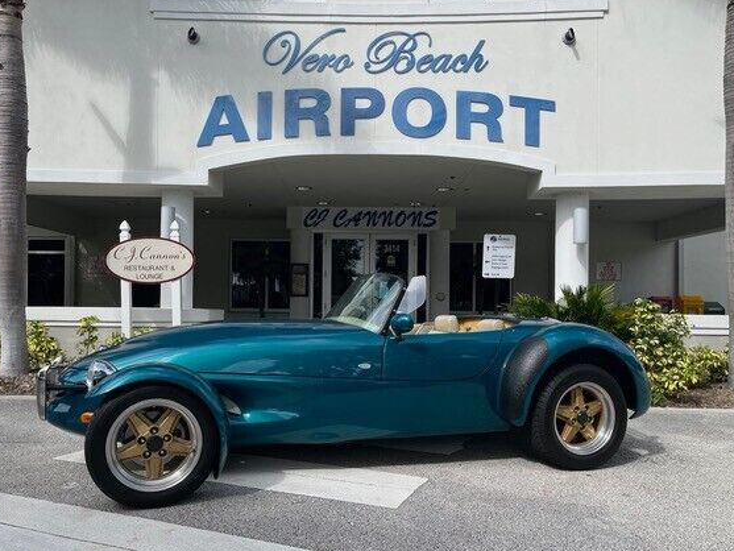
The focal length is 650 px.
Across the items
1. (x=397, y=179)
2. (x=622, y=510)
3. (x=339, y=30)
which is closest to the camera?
(x=622, y=510)

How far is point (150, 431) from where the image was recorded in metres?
3.82

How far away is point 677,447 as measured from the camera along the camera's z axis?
18.3ft

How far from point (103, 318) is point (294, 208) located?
6179 millimetres

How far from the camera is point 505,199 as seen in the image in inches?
547

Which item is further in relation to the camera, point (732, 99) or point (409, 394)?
point (732, 99)

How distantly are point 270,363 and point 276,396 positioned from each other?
0.71ft

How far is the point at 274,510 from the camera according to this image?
12.5 feet

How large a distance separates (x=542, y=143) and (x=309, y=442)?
23.1 ft

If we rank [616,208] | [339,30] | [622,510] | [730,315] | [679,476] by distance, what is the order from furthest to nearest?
1. [616,208]
2. [339,30]
3. [730,315]
4. [679,476]
5. [622,510]

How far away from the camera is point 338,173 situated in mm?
11224

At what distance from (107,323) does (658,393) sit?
24.9 ft

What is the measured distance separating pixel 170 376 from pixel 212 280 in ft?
45.5

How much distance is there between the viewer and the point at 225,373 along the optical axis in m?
4.13

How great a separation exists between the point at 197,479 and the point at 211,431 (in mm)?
293

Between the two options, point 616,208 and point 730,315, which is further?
point 616,208

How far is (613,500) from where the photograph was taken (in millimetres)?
4108

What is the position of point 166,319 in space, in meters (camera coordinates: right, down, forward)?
(-3.01, 0.66, 9.65)

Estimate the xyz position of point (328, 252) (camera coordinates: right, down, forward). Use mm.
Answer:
(-903, -541, 15302)

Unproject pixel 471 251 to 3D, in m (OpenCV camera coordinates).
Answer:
(2.82, -0.66, 17.78)

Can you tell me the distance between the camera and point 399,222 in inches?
593

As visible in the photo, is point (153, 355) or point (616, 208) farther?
point (616, 208)

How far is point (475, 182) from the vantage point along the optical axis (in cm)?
1191
